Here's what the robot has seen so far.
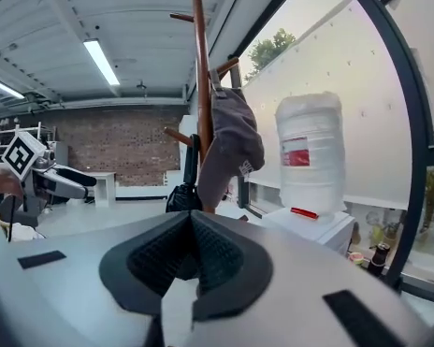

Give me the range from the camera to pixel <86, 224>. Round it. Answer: About 1.73 meters
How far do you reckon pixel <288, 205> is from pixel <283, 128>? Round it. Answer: About 0.31 meters
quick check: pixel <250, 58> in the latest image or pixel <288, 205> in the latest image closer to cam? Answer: Pixel <288, 205> in the latest image
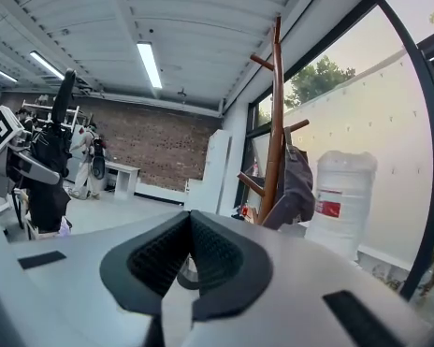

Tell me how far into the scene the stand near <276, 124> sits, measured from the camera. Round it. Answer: About 0.36 meters
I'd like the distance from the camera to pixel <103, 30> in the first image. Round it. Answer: About 0.89 meters
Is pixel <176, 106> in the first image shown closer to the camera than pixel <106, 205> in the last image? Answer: No
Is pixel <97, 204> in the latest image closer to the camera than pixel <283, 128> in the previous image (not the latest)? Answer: No
